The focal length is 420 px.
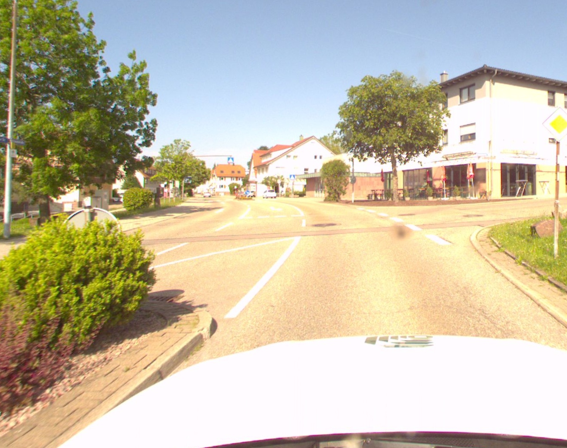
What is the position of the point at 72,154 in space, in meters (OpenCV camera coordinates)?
(-8.20, -2.94, 19.74)

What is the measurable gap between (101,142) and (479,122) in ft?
73.7

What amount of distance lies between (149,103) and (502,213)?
785 inches

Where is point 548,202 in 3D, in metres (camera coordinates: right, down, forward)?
(13.40, -0.91, 18.79)

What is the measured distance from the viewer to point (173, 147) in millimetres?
47916

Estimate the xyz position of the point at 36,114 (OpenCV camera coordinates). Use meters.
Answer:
(-11.13, -5.27, 22.95)

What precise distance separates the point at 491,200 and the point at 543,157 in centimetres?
927

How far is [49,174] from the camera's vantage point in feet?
62.4

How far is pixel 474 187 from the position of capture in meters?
23.1

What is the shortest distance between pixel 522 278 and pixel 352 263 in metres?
3.18

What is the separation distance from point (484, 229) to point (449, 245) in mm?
3056

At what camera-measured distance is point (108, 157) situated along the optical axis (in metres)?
22.0

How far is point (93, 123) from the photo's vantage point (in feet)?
64.4

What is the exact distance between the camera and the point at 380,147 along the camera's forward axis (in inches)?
1009

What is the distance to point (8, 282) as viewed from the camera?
165 inches

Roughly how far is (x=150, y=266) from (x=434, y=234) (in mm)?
8504

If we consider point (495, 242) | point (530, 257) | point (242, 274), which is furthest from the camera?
point (495, 242)

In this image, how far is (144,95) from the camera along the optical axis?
2346 cm

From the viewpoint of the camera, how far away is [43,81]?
2179cm

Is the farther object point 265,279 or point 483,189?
point 483,189

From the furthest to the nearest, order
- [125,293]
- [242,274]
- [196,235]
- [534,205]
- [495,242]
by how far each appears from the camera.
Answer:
[534,205] > [196,235] > [495,242] > [242,274] > [125,293]

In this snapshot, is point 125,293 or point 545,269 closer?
point 125,293

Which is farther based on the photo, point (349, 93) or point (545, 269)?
point (349, 93)
